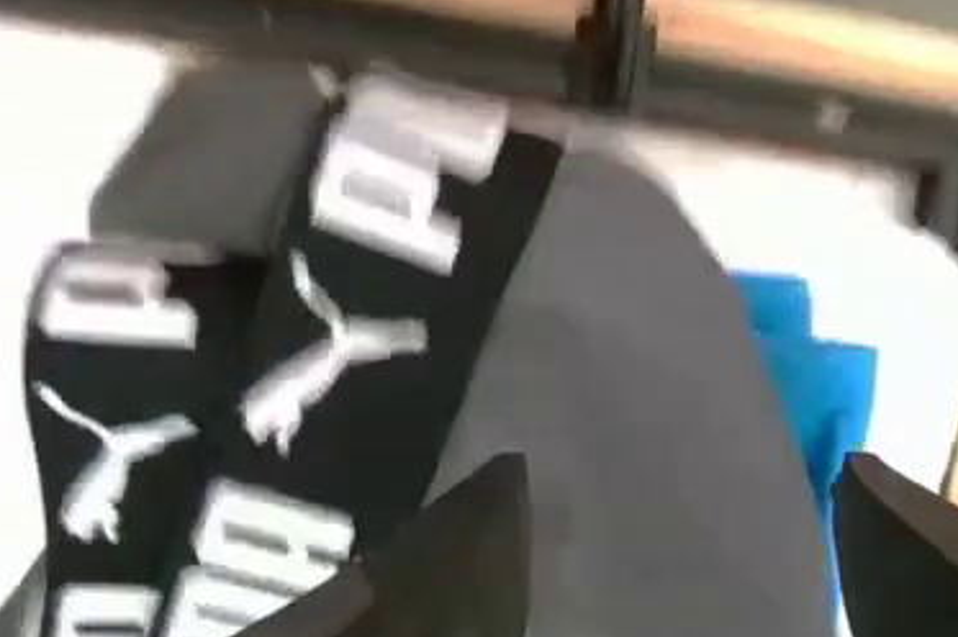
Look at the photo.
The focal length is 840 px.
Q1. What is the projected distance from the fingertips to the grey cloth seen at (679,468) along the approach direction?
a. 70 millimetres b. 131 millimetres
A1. a

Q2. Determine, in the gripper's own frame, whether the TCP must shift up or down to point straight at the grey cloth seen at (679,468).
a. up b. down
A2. b

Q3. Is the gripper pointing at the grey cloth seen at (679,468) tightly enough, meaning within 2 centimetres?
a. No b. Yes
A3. a

